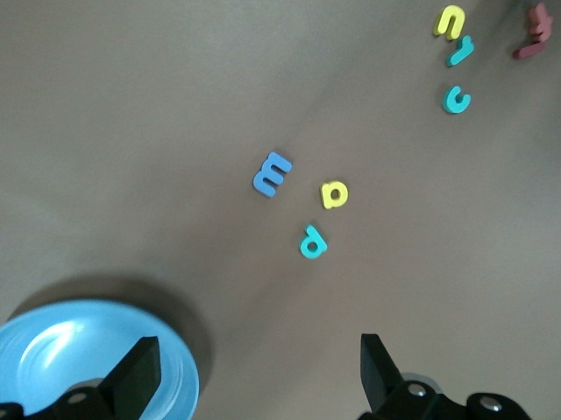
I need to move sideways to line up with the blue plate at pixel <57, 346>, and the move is 19.8 cm to the left.
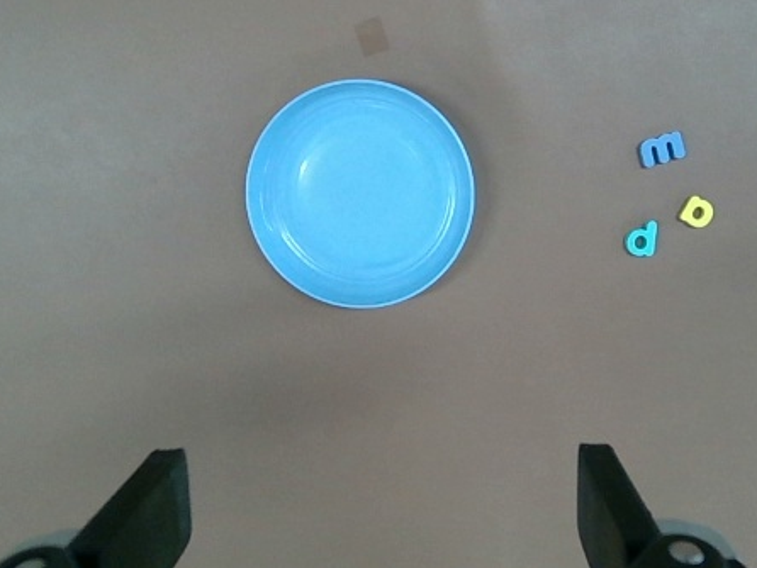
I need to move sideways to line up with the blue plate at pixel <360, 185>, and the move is 5.0 cm to the left.
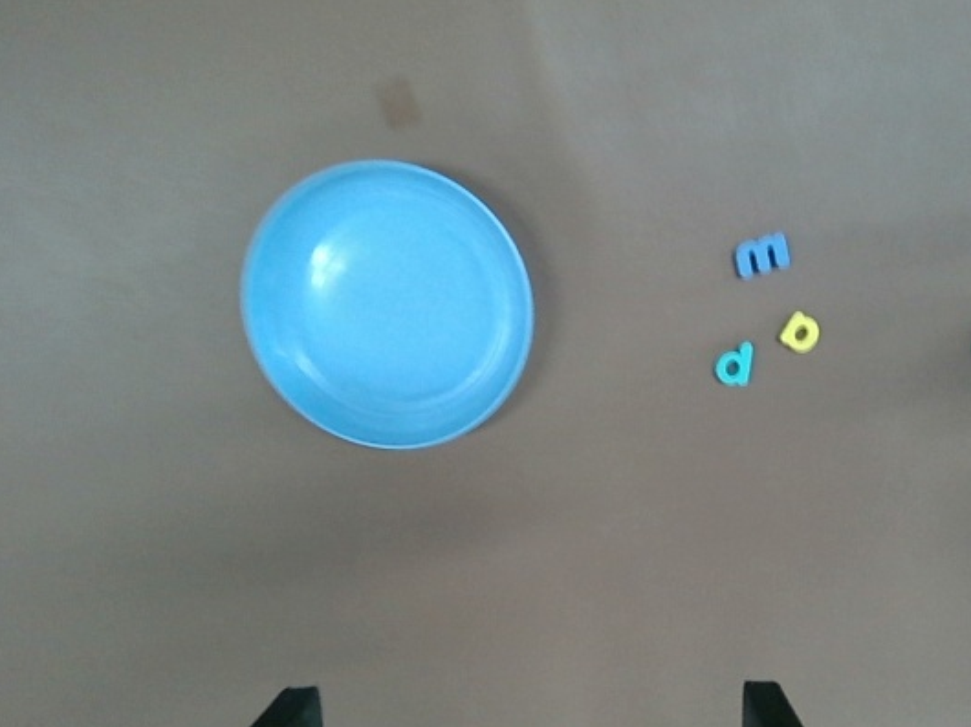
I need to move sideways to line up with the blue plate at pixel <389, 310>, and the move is 12.7 cm to the left.
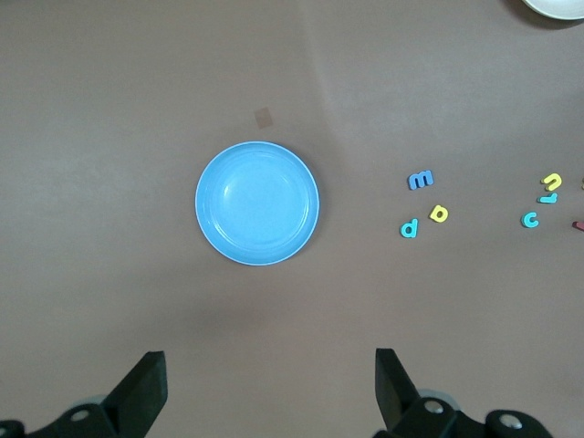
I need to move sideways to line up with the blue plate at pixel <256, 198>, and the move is 5.2 cm to the left.
